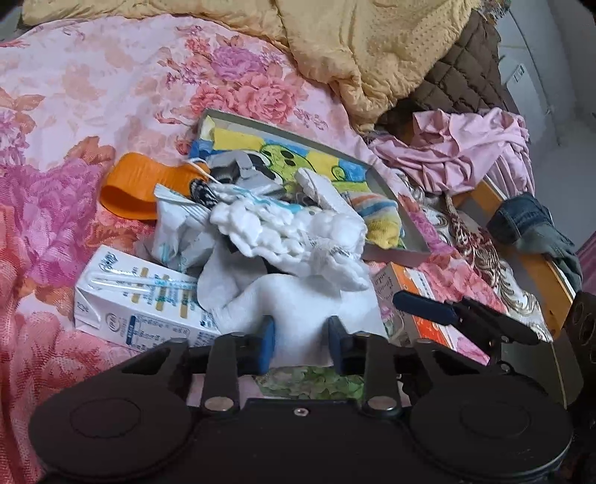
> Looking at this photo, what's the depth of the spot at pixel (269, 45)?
About 54.8 cm
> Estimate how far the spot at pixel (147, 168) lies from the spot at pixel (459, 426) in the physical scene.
About 25.6 cm
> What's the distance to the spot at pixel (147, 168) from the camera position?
About 20.3 cm
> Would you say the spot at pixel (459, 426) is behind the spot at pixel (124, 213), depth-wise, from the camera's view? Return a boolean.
False
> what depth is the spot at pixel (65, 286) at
About 12.8 cm
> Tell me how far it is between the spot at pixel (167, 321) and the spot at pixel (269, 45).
About 69.5 cm
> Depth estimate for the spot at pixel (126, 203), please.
About 20.4 cm
